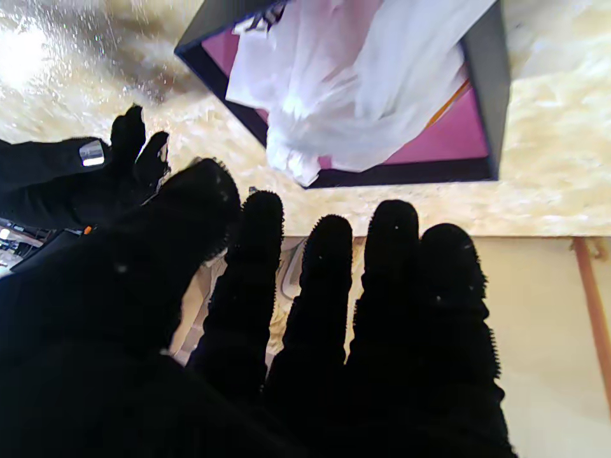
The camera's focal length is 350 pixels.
What's the range from the camera to the box located at (483, 83) in inches? Answer in a sentence. Answer: Along the camera's viewing axis, the box located at (483, 83) is 5.9 inches out.
which is nearer, the point at (407, 188) or the point at (27, 189)
Answer in a sentence. Answer: Of the point at (407, 188) and the point at (27, 189), the camera is closer to the point at (27, 189).
What's the as-the-crow-flies distance from the point at (179, 245) to the box located at (483, 83) in inches? Answer in a sentence. Answer: In the real scene, the point at (179, 245) and the box located at (483, 83) are separated by 5.6 inches, point to point.
Distance from the point at (526, 86) to the point at (212, 56) in inches? Answer in a sentence. Answer: The segment joining the point at (212, 56) and the point at (526, 86) has a length of 7.4 inches.
Is the point at (526, 86) set back farther from the camera than the point at (212, 56)? Yes or no? Answer: Yes.
The point at (393, 229) and the point at (548, 247): which is further from the camera? Answer in a sentence. Answer: Of the point at (393, 229) and the point at (548, 247), the one sitting further away is the point at (548, 247).
